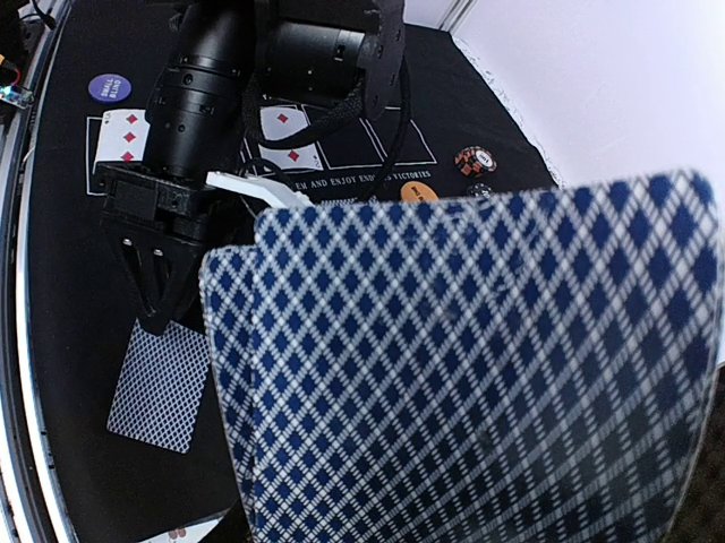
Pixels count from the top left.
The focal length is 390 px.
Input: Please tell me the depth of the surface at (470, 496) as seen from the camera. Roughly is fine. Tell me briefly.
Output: Maybe 0.05 metres.
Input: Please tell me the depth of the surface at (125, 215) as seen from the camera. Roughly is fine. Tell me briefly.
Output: Maybe 0.17 metres.
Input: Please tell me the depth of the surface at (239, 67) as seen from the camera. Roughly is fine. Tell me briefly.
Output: Maybe 0.17 metres.
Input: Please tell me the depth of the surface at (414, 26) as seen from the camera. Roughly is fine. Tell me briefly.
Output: Maybe 0.63 metres.
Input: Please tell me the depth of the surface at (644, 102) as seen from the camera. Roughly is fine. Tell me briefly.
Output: Maybe 0.44 metres.
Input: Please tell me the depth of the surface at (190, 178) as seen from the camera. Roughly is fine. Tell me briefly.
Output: Maybe 0.18 metres.
